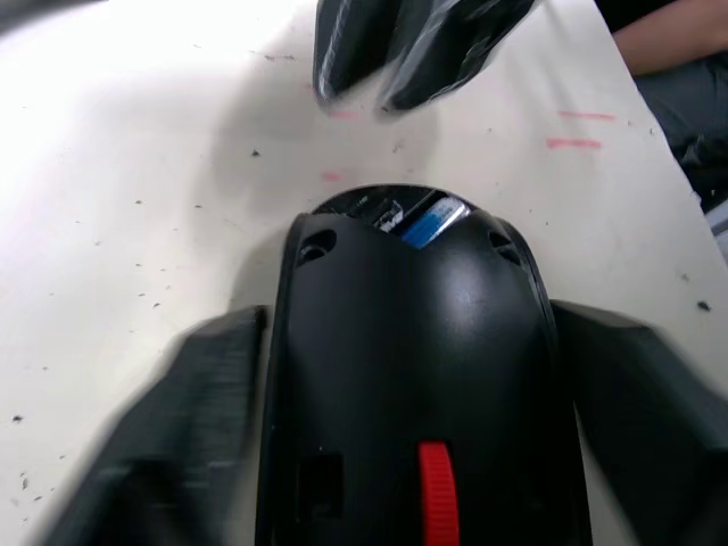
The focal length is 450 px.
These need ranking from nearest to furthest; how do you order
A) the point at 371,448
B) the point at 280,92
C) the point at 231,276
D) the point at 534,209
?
the point at 371,448
the point at 231,276
the point at 534,209
the point at 280,92

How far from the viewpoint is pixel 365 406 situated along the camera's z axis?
7.7cm

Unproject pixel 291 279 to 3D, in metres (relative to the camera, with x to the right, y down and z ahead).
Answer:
(-0.015, 0.002, 0.095)

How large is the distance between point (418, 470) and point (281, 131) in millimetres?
126

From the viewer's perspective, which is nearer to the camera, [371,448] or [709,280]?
[371,448]

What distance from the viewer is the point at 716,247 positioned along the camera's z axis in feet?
0.46

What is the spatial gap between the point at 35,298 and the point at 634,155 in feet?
0.65

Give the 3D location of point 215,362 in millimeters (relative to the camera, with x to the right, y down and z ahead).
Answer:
(-23, 15, 72)

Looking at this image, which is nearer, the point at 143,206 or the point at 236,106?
the point at 143,206

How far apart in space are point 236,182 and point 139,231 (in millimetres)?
32

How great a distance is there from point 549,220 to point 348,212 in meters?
0.07

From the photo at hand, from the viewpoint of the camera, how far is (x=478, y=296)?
0.09 metres

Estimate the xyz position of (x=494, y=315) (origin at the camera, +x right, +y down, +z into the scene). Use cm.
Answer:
(2.7, 0.9, 9.0)

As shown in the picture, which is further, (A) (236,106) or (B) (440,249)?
(A) (236,106)

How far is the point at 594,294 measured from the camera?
126 mm

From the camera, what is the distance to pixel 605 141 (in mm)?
170

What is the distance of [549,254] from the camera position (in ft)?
0.44

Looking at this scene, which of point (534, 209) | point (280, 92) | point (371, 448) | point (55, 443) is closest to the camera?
point (371, 448)

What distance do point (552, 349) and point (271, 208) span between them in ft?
0.29

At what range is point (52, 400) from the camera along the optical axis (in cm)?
9.8

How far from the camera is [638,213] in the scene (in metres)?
0.15

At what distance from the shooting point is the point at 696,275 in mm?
132

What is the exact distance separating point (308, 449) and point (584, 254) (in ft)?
0.34
